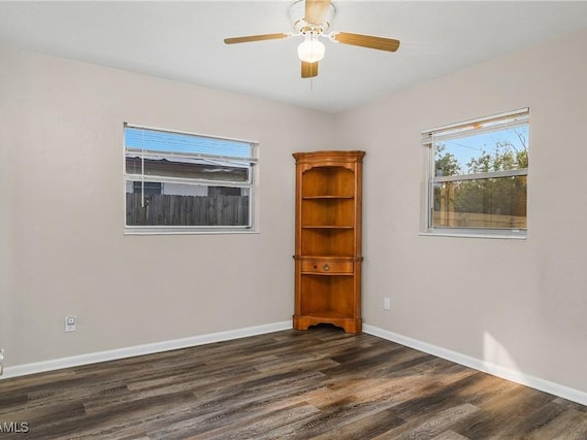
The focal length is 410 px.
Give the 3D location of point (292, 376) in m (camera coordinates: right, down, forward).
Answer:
(-0.01, 1.20, 3.11)

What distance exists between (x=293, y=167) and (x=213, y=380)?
7.80ft

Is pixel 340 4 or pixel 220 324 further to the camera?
pixel 220 324

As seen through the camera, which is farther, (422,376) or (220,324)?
(220,324)

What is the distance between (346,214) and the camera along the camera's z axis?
4528 mm

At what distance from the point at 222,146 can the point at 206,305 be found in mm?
1584

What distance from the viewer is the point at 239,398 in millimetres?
2739

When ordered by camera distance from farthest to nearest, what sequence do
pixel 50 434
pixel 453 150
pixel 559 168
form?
pixel 453 150 > pixel 559 168 > pixel 50 434

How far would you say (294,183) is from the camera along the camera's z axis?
448 centimetres

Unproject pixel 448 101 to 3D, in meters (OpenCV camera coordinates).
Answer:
(1.36, -1.04, 3.58)

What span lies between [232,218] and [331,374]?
1852 millimetres

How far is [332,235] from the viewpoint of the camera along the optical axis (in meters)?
4.68

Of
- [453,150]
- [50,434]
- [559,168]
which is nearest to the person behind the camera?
[50,434]

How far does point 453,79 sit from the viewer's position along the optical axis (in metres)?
3.53

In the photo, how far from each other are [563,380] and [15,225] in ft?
13.5

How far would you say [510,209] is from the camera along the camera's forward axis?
10.6 ft

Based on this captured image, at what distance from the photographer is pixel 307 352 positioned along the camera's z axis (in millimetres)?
3656

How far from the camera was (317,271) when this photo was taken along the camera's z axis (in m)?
4.36

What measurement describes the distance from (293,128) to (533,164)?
2.39 m

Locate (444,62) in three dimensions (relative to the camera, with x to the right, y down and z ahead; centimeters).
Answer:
(121, -127, 329)

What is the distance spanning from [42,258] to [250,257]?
6.04ft

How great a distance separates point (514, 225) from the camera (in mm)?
3205

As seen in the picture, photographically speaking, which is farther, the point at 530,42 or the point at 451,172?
the point at 451,172
